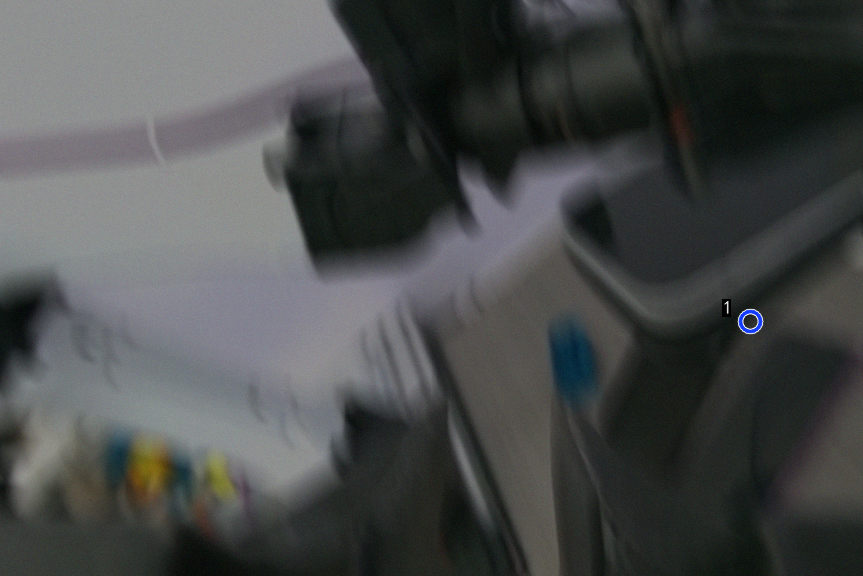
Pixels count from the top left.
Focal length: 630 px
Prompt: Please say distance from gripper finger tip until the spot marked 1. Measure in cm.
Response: 7 centimetres.

